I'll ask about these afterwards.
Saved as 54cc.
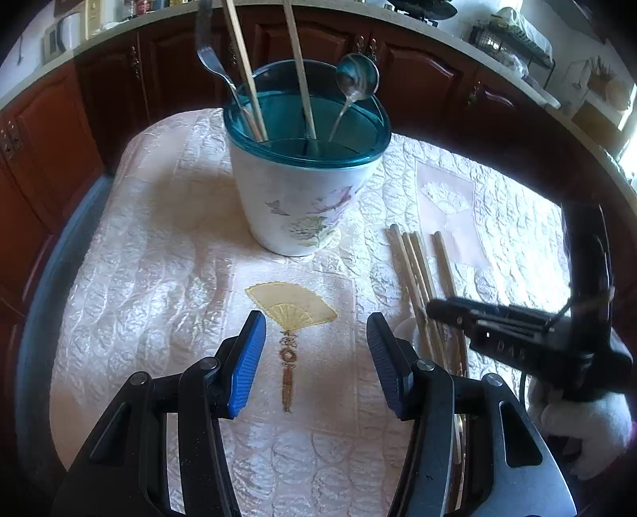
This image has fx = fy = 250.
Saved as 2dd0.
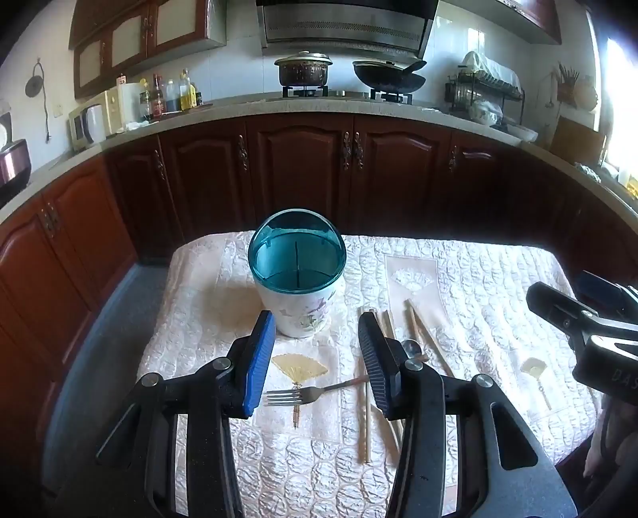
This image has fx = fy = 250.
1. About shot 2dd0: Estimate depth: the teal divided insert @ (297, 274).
0.337 m
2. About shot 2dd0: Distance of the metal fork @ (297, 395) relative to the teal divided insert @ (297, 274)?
0.161 m
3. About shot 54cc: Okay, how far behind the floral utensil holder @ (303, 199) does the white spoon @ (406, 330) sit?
0.043 m
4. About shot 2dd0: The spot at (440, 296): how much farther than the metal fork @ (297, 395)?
0.119 m
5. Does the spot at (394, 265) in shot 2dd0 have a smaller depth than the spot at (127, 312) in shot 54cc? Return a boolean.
False
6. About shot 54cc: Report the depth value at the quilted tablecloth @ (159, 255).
0.194 m
